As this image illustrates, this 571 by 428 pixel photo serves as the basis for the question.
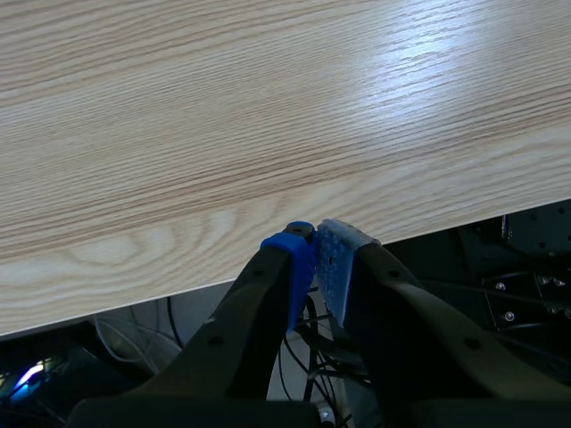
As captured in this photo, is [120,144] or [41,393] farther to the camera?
[41,393]

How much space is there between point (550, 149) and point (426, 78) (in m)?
0.068

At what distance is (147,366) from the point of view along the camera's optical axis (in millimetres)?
912

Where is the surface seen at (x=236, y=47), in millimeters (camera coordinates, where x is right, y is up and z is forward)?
(-27, 92, 185)

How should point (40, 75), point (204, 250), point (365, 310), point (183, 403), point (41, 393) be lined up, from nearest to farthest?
point (183, 403) → point (365, 310) → point (204, 250) → point (40, 75) → point (41, 393)

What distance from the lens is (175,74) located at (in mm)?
186

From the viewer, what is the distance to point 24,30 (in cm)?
19.7

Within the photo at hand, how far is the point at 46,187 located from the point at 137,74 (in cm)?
7.7

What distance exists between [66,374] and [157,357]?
20.4cm

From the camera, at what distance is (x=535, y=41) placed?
172 millimetres

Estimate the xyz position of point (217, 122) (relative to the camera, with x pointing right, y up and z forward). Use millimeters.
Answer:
(-36, 51, 180)

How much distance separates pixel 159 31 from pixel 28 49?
0.076 m

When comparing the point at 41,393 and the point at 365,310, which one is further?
the point at 41,393

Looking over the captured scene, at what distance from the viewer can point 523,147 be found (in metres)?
0.166

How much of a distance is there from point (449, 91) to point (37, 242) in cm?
22.3

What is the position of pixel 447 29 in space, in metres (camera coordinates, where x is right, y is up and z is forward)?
(0.081, 0.097, 0.176)

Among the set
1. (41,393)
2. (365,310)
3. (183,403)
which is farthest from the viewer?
(41,393)

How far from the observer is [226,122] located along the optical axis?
7.08 inches

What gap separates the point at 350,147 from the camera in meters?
0.173

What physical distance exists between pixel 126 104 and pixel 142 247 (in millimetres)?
77

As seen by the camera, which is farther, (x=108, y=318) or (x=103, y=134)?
(x=108, y=318)

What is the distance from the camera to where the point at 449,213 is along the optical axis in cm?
16.5

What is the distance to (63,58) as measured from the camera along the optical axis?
0.192 m
